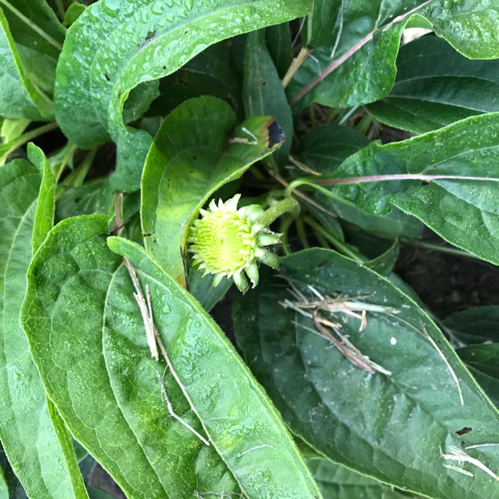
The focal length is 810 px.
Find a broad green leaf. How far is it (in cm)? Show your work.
Position in the image: (195, 169)
Endpoints: (146, 247), (231, 110)
Apparent span = √((231 - 146)² + (247 - 110)²) = 161 px
Physical span ≈ 5.2 cm
Distance = focal length × physical span / apparent span = 810 × 5.2 / 161 = 26.2 cm
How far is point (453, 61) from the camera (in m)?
0.267
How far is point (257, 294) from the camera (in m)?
0.298
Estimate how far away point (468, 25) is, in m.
0.238
